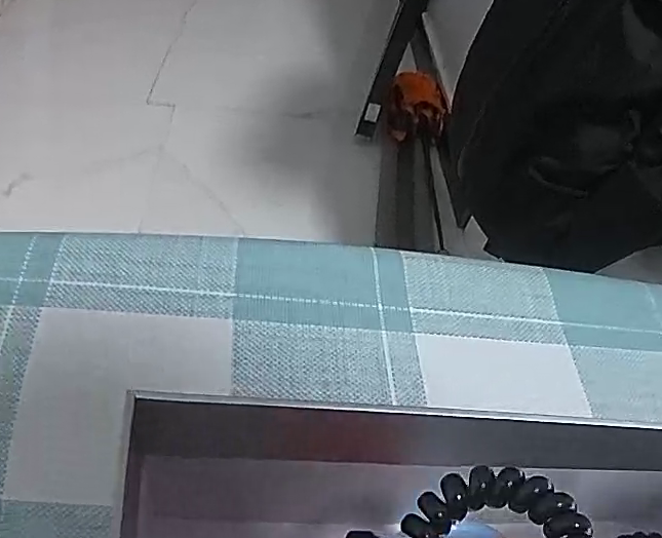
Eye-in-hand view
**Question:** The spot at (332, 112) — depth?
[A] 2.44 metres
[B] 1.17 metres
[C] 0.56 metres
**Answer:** B

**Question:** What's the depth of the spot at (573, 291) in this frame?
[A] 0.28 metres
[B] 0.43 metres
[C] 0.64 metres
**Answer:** A

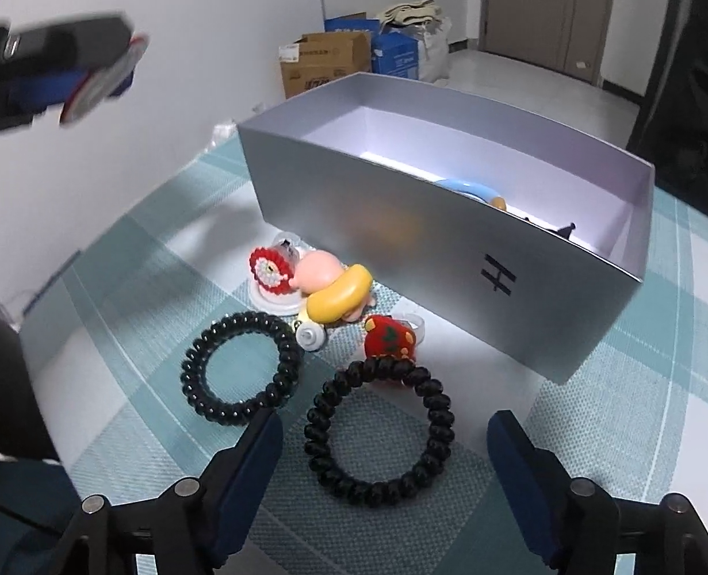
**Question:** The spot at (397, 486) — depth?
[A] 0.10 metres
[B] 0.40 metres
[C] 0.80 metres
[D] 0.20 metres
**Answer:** A

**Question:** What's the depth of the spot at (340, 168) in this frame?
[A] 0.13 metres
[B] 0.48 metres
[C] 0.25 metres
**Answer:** A

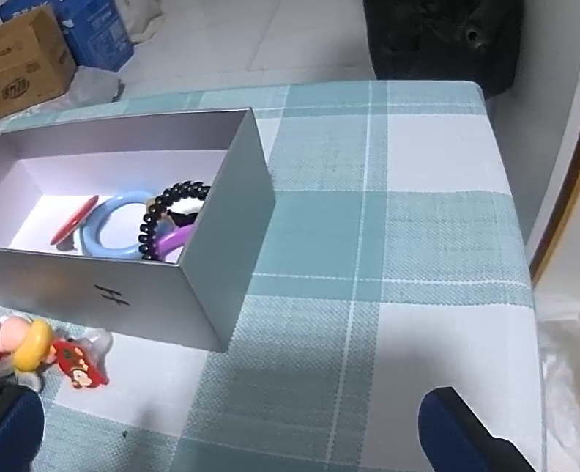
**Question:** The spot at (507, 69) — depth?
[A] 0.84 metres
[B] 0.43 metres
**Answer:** B

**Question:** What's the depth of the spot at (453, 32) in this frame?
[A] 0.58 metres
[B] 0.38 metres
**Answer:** B

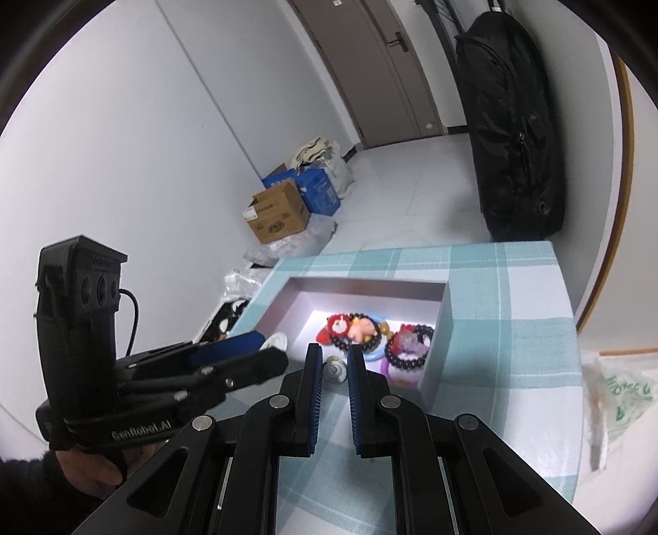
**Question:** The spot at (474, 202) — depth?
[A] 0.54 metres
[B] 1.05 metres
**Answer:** B

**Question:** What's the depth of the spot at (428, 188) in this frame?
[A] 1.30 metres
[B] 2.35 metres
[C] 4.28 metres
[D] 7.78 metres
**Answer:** A

